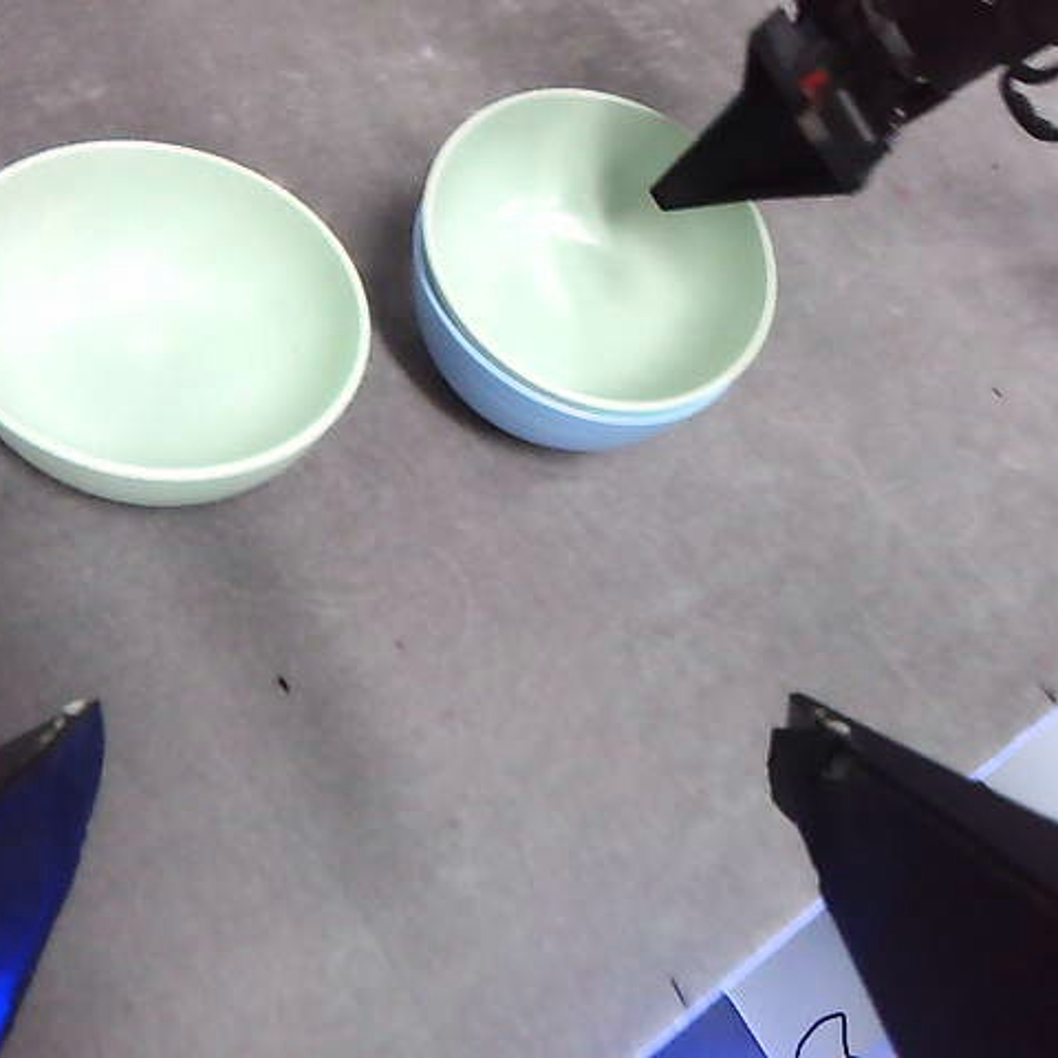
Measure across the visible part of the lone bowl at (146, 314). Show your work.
Physical size ≈ 13.8 cm
Opposite edges: (1, 170), (293, 461)
Apparent size = sqrt((293 - 1)^2 + (461 - 170)^2) = 412 px
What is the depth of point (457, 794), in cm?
33.2
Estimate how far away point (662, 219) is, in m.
0.427
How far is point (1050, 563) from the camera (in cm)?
46.4
